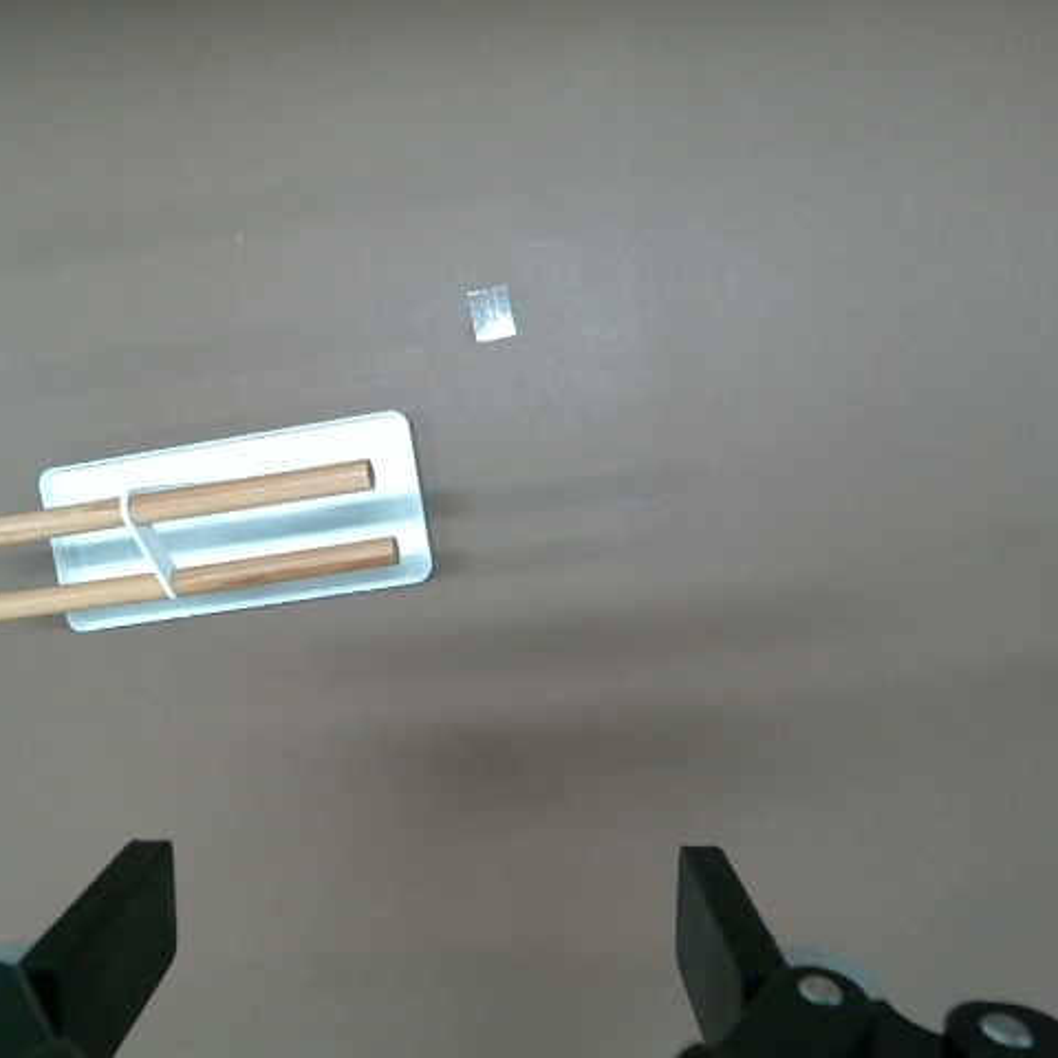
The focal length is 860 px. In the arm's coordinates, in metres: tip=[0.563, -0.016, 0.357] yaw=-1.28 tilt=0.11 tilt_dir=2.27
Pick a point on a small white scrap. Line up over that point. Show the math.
Small white scrap: at (492, 320)
Where the gripper would land: (526, 562)
Error right in the image ≈ -0.019 m
Error up in the image ≈ 0.146 m
Image right, in the arm's axes = (cos(yaw), sin(yaw)) = (cos(-1.28), sin(-1.28)) = (0.287, -0.958)
Image up, in the arm's axes = (-sin(yaw), cos(yaw)) = (0.958, 0.287)
Move = error right · image right + error up · image up = -0.019 · (0.287, -0.958) + 0.146 · (0.958, 0.287) = (0.134, 0.060) m
Target = tip + move = (0.563, -0.016) + (0.134, 0.060) = (0.697, 0.044) m
Length of the move = √(0.134² + 0.060²) = 0.147 m
Lined up already (within 0.02 m)? 0.147 ≥ 0.02, so no
